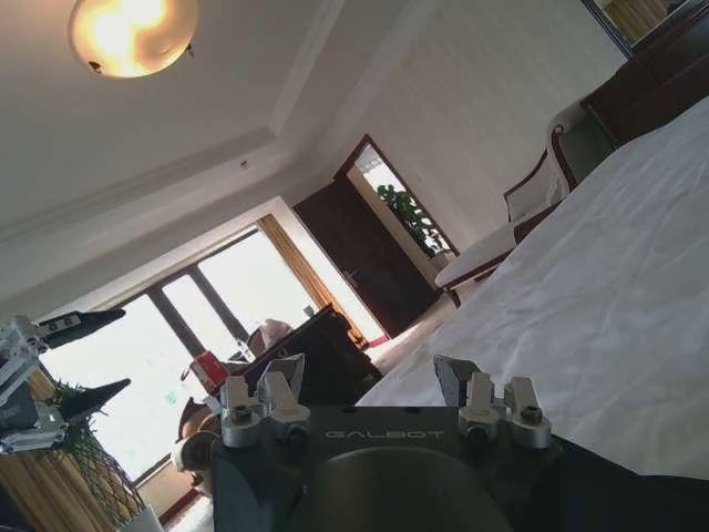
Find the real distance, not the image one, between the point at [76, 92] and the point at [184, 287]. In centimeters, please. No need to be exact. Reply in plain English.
A string stretched from the point at [76, 92] to the point at [184, 287] would measure 321 centimetres.
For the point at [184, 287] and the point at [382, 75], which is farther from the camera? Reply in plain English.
For the point at [184, 287] versus the point at [382, 75], the deeper object is the point at [184, 287].
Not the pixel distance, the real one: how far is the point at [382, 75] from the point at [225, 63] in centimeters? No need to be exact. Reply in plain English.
The real-world distance between the point at [382, 75] and the point at [225, 63] is approximately 180 centimetres.
